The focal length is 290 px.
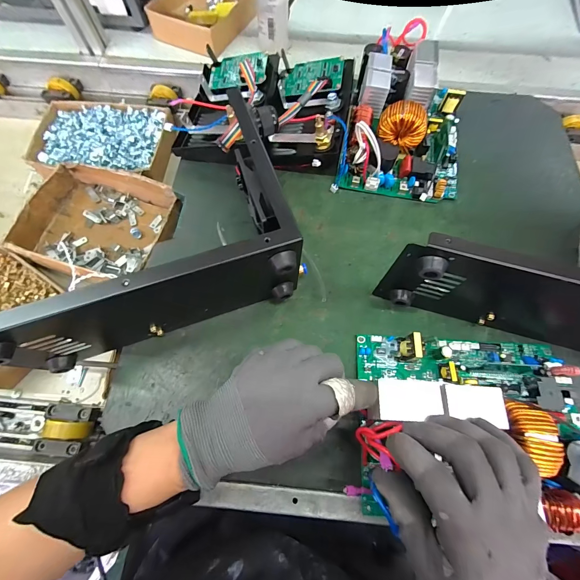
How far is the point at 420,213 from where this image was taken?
40.1 cm

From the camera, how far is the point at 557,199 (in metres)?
0.401

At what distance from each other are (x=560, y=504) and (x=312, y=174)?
0.429m

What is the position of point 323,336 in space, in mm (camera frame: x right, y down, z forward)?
(39, 55, 338)

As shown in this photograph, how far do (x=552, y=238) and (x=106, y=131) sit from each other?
701 millimetres

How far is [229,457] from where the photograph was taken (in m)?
0.206

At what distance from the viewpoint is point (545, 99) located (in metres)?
0.502

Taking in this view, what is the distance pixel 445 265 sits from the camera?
25.2 centimetres

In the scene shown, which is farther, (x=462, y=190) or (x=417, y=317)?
(x=462, y=190)

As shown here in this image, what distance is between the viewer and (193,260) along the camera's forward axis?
23.5 centimetres

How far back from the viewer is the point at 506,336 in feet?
1.119

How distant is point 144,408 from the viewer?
307 millimetres

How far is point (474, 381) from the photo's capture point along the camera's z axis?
30.1 cm

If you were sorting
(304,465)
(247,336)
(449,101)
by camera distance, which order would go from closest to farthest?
(304,465)
(247,336)
(449,101)

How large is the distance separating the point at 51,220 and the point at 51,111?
216 millimetres

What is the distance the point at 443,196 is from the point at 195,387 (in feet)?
1.331

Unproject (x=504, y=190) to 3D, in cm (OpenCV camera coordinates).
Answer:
(30.5, -14.2, 41.3)

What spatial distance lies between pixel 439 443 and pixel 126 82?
722 millimetres

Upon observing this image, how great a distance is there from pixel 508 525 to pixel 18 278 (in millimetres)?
616

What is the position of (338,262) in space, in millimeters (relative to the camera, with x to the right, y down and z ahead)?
(62, -35, 373)

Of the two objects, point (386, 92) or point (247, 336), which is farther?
point (386, 92)

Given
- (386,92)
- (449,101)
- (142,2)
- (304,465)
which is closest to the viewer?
(304,465)

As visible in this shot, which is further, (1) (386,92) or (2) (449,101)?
(2) (449,101)
